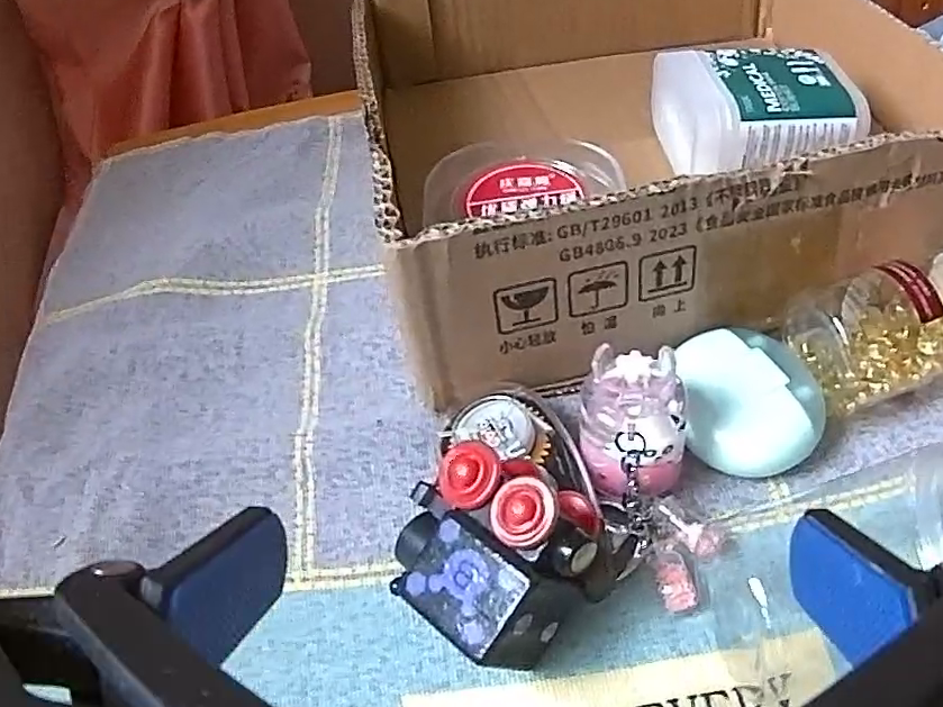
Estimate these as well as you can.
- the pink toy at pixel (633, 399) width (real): 1.2 inches
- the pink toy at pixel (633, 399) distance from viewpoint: 9.3 inches
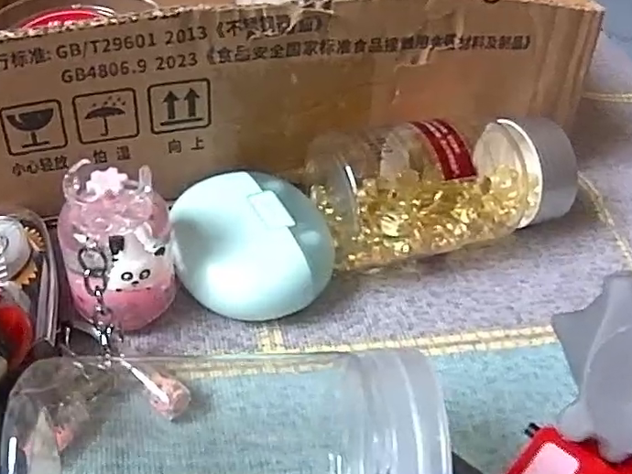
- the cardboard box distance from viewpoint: 8.3 inches
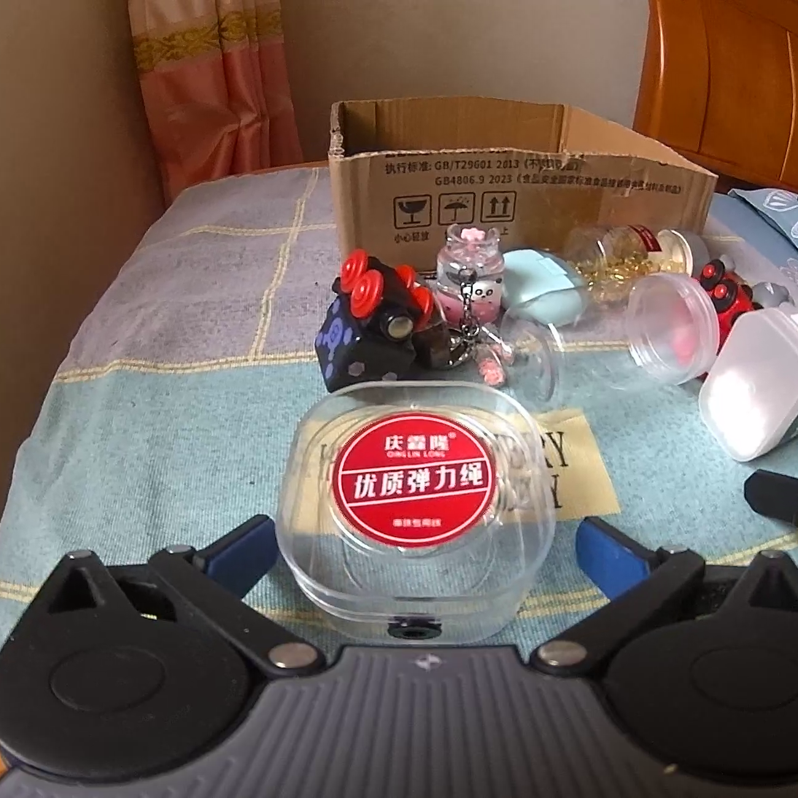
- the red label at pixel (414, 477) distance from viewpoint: 4.6 inches
